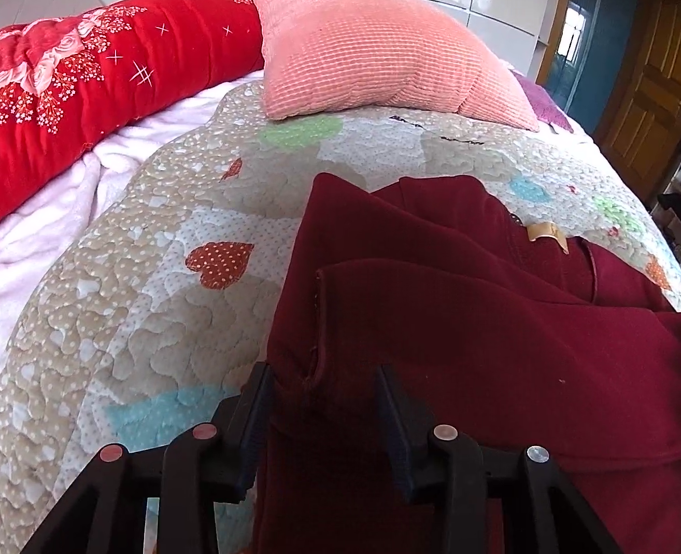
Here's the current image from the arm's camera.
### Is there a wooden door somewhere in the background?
Yes, there is a brown wooden door in the background.

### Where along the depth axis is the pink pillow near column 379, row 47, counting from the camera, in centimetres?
29.1 cm

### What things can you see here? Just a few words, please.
Garment, quilt, pillows, door, gripper fingers

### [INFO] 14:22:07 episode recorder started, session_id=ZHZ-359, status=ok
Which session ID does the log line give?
The session ID in the log line is ZHZ-359.

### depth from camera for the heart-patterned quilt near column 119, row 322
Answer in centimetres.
15.9 cm

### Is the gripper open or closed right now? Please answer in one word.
Open

